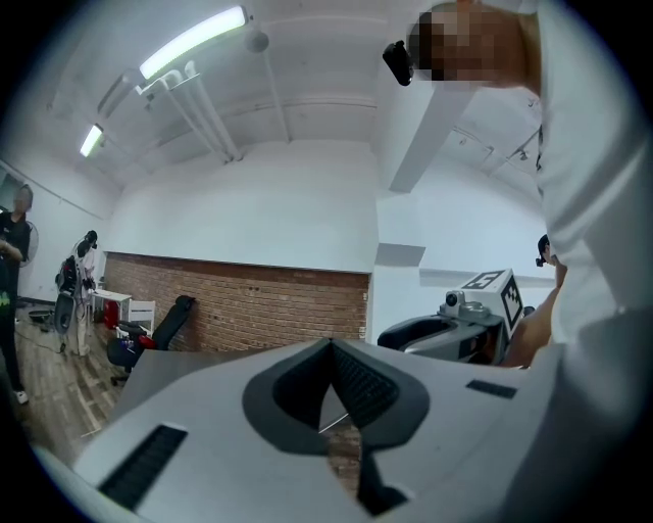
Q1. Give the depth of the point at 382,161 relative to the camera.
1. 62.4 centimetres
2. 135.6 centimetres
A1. 2. 135.6 centimetres

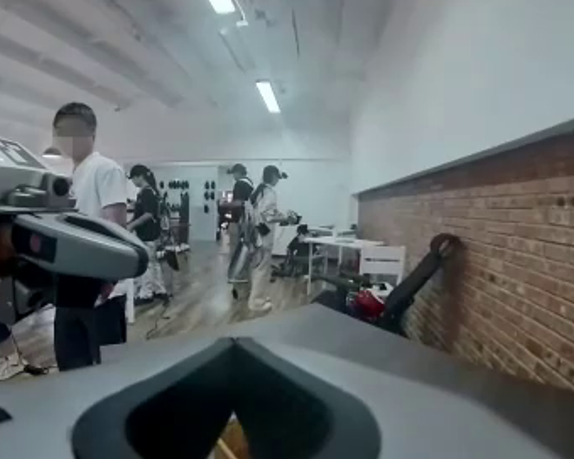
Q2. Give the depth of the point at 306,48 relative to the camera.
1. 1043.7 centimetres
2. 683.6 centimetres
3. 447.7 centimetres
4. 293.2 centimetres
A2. 4. 293.2 centimetres

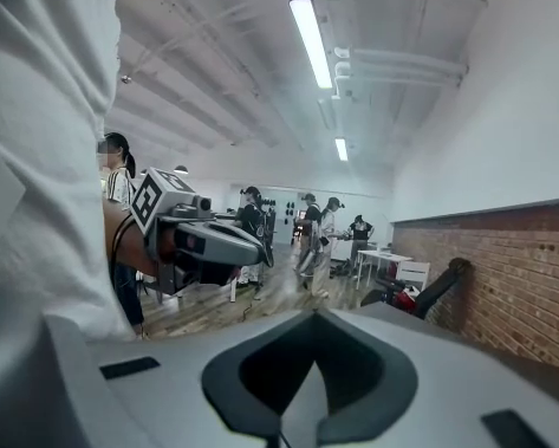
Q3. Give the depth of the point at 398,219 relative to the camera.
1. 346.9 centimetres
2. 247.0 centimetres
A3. 1. 346.9 centimetres

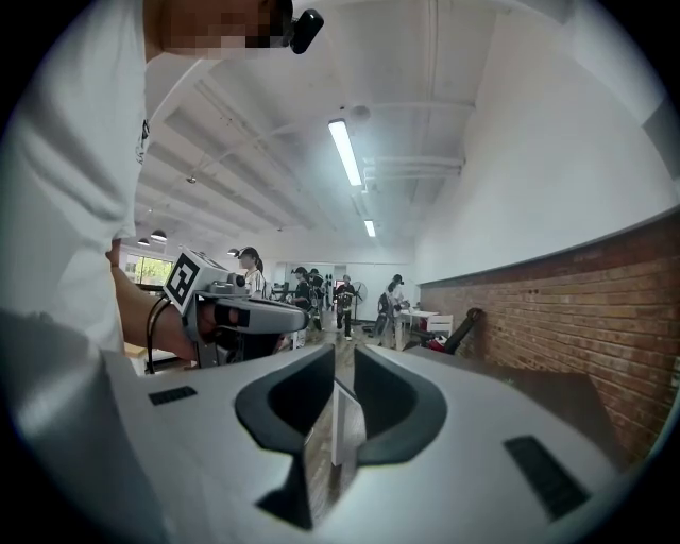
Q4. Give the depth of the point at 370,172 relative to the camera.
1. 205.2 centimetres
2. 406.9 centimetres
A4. 1. 205.2 centimetres

